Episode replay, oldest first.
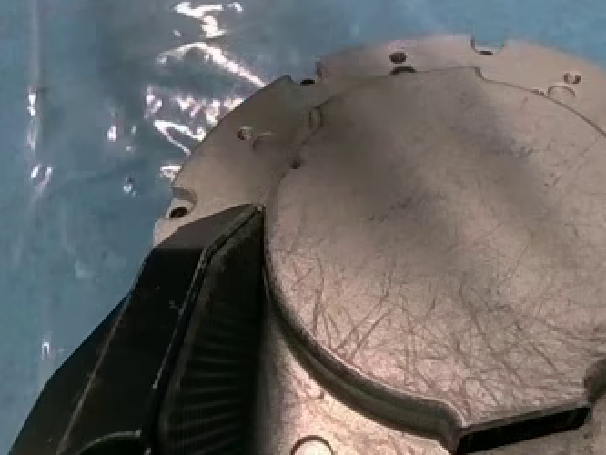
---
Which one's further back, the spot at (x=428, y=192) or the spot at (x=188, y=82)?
The spot at (x=188, y=82).
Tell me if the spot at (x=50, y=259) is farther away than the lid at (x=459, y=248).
Yes.
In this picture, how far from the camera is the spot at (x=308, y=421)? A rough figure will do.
About 9cm.
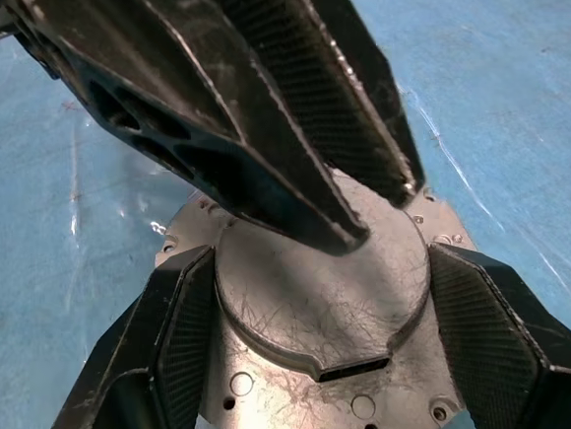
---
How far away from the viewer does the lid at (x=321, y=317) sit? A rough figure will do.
About 9cm.
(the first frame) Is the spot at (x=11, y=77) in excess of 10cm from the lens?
Yes.
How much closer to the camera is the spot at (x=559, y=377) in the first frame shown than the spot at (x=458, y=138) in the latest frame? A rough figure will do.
11cm.
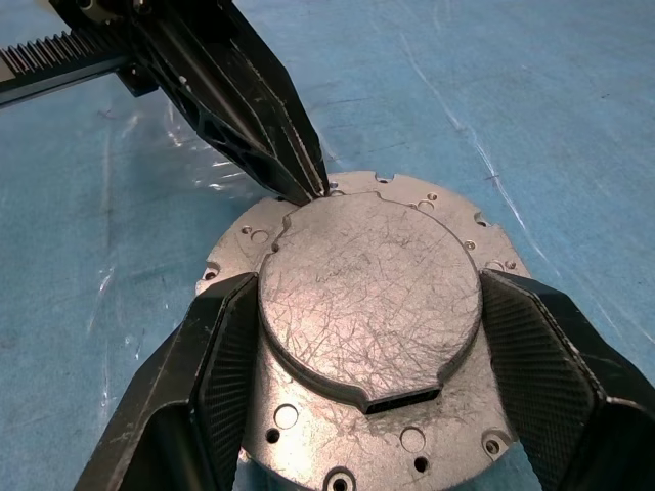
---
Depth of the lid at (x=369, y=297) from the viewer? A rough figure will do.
About 9cm.
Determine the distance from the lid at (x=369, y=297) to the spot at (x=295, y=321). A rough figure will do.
About 2cm.
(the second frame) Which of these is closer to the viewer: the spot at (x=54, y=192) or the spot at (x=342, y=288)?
The spot at (x=342, y=288).
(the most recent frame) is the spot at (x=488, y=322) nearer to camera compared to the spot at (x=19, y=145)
Yes.
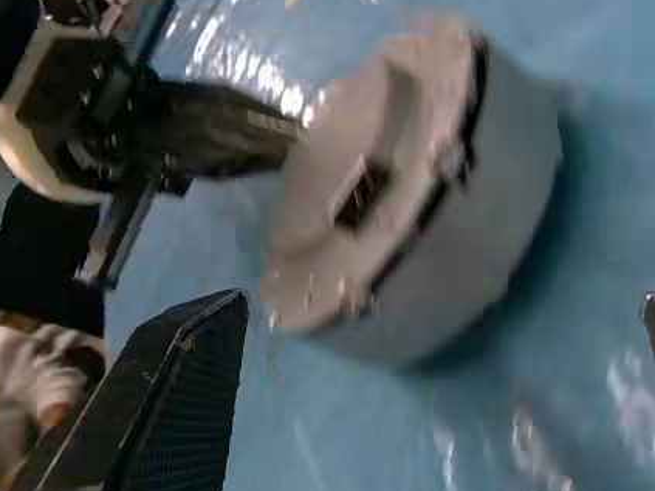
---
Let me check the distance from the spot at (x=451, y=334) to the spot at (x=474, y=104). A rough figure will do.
About 6cm.
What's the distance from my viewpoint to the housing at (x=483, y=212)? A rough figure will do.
About 14cm.
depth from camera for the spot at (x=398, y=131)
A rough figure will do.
About 15cm.
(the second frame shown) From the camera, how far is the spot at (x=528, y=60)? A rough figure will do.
About 23cm.
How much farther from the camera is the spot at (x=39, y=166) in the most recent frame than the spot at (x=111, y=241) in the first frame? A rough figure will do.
4cm.
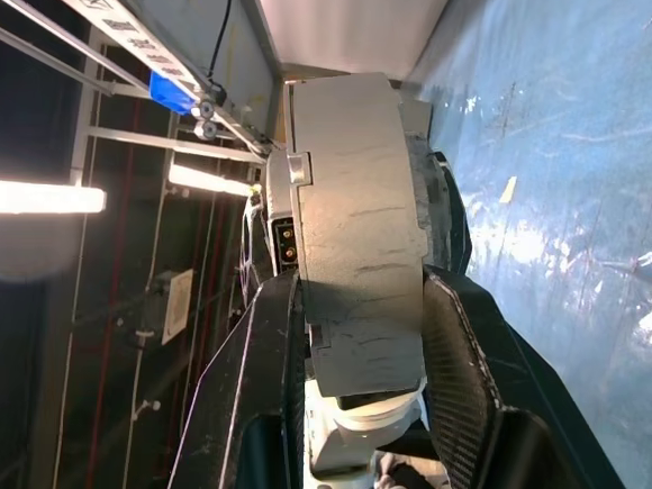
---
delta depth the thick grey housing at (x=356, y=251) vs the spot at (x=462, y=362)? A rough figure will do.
About 2cm.
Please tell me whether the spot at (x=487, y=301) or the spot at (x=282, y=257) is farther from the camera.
The spot at (x=282, y=257).
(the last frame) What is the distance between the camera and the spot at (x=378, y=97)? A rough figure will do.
About 10cm.
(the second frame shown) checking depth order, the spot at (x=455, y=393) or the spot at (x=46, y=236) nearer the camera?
The spot at (x=455, y=393).
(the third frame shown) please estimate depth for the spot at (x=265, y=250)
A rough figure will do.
About 11cm.
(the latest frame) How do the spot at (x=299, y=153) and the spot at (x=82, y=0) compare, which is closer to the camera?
The spot at (x=299, y=153).
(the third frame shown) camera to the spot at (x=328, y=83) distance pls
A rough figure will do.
About 24cm.
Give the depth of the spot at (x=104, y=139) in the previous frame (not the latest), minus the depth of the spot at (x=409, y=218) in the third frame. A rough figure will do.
12cm.
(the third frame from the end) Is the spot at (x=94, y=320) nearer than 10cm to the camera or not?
No.
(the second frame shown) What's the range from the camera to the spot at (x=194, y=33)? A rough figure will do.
About 5cm.
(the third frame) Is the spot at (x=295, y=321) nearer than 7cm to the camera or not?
No.
